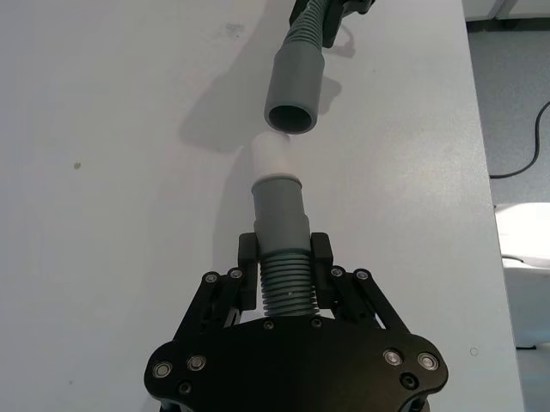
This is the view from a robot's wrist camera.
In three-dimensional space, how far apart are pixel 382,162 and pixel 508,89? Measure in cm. 124.8cm.
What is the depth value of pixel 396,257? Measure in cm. 23.8cm.
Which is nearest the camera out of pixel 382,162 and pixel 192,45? Pixel 382,162.
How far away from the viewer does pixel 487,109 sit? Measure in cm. 117.3cm.
